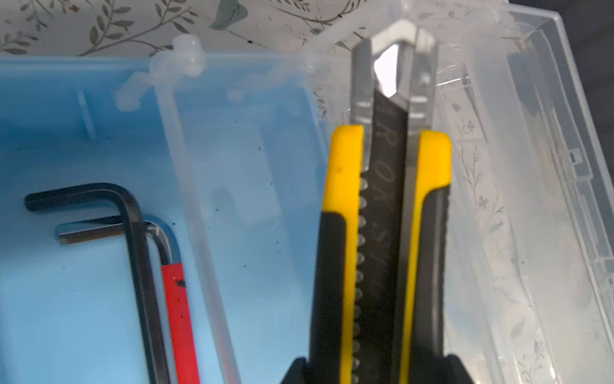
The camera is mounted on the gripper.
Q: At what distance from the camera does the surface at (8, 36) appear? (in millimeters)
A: 210 millimeters
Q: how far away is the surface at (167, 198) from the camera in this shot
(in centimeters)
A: 22 centimeters
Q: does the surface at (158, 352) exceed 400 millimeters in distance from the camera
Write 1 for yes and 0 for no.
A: 0
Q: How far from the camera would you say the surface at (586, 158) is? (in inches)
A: 6 inches
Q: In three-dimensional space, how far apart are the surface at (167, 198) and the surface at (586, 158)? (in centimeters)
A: 24 centimeters
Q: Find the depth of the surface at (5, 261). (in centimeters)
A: 19 centimeters
